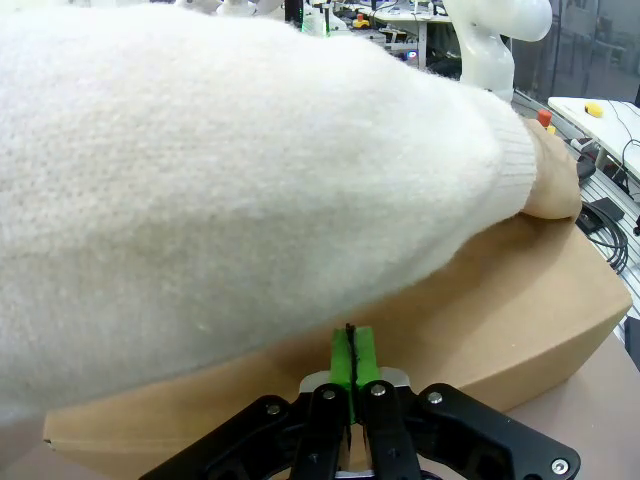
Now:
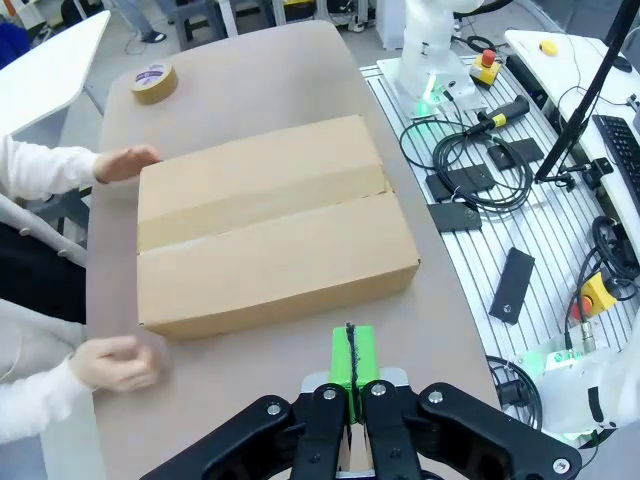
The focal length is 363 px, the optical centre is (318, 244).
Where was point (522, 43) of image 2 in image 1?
[568, 107]
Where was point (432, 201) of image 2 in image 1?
hidden
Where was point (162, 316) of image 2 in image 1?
[89, 432]
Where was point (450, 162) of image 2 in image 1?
hidden
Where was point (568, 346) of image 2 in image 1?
out of view
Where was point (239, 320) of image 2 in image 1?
hidden
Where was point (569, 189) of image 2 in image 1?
out of view
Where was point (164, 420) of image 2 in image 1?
out of view
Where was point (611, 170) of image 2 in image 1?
out of view
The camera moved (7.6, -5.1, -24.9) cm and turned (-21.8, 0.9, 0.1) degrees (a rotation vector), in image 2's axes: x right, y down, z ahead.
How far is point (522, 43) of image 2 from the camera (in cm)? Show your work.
Same point in image 1: (568, 107)
Lens distortion: too large to triangulate
Depth ~ 86.3 cm
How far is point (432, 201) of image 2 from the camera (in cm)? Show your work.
Same point in image 1: hidden, so can't triangulate
Depth ~ 73.3 cm
